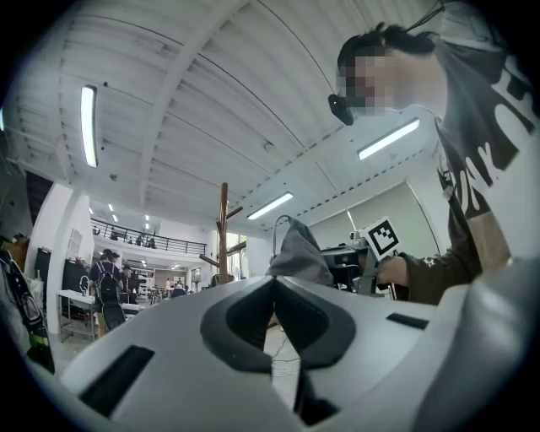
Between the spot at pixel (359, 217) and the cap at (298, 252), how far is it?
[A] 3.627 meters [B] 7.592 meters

A

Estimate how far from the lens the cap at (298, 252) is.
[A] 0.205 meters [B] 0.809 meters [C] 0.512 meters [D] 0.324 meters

A

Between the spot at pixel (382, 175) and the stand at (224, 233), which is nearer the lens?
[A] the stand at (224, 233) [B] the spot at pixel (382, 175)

A

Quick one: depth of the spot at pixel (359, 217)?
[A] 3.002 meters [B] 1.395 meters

A

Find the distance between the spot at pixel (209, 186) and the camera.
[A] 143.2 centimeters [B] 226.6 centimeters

B

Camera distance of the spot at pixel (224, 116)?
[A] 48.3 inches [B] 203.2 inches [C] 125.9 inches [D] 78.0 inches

A

